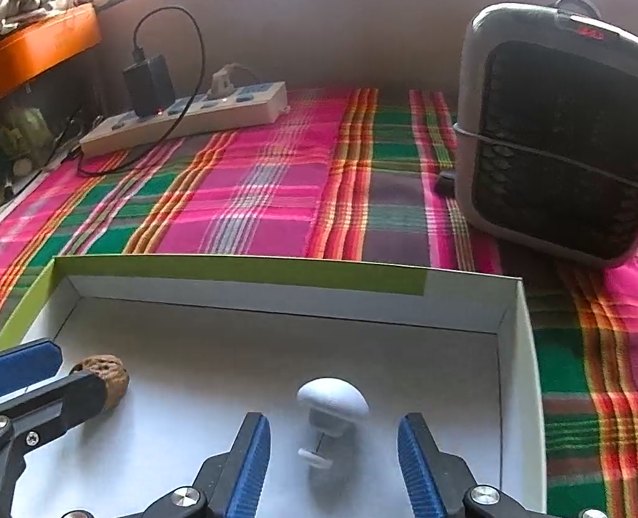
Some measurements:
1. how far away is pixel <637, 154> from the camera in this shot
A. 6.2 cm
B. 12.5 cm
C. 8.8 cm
B
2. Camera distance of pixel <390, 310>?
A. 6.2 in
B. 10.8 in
A
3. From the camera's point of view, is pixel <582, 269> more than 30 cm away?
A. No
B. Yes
A
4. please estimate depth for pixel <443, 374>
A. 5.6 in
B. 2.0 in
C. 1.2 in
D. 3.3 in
A
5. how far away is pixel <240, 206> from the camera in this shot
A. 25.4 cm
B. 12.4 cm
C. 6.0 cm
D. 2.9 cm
A
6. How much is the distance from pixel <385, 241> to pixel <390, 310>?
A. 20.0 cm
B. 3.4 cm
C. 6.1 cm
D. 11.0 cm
C
